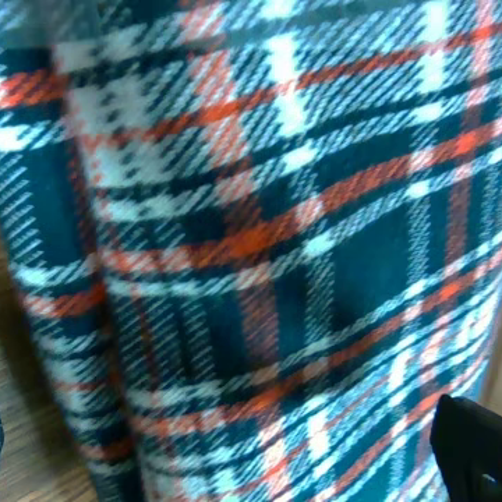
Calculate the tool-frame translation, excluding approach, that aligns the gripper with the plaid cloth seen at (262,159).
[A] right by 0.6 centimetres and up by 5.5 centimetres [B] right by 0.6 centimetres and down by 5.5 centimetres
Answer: [A]
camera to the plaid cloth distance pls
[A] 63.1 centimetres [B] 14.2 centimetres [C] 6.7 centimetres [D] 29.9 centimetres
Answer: [C]
